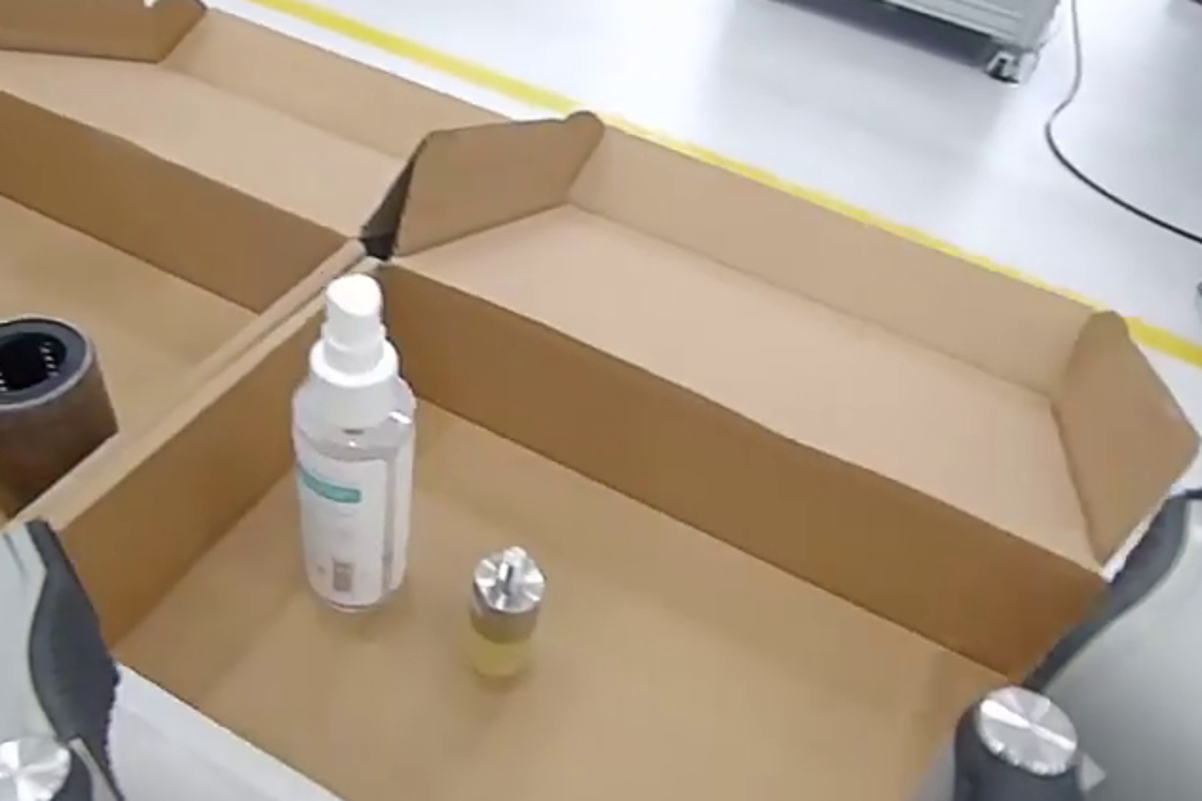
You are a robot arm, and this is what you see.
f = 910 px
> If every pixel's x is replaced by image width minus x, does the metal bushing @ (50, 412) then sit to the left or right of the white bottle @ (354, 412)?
Right
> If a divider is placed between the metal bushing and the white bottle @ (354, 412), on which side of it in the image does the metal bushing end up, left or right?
Left
